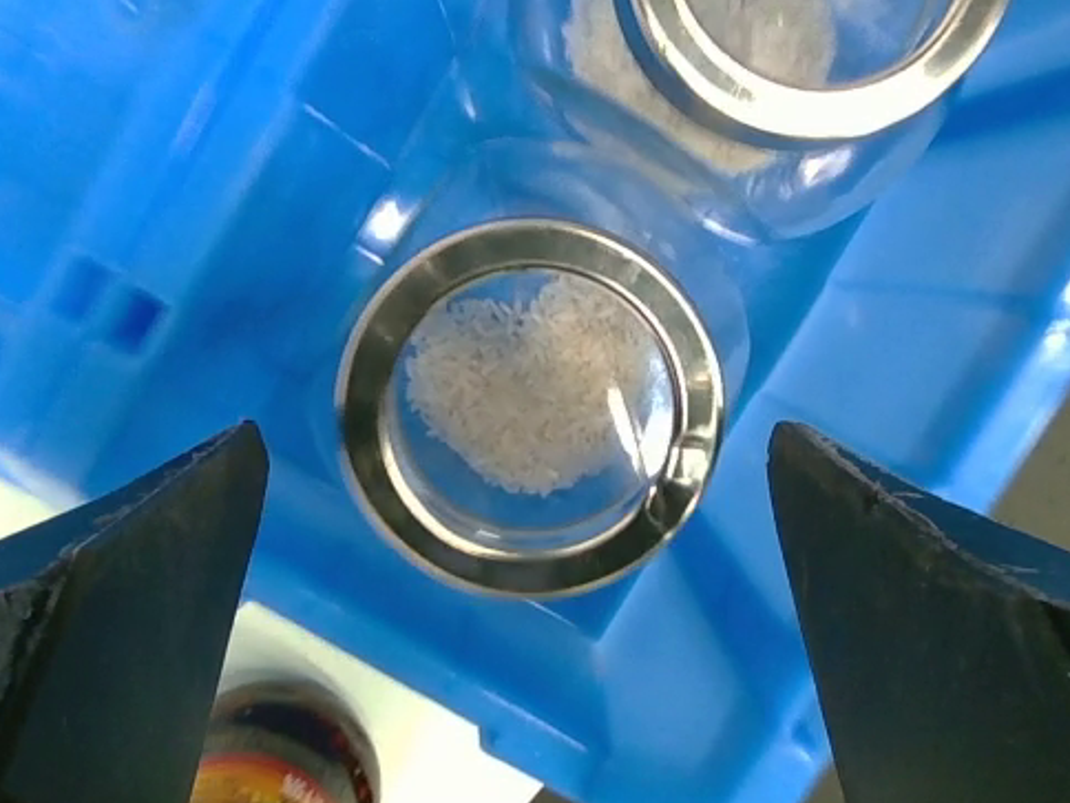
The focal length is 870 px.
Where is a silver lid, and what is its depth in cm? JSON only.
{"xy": [401, 503], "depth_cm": 14.9}
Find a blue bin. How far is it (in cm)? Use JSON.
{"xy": [135, 191], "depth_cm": 14.1}
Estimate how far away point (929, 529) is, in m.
0.092
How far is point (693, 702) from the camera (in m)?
0.190
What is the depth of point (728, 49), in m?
0.148
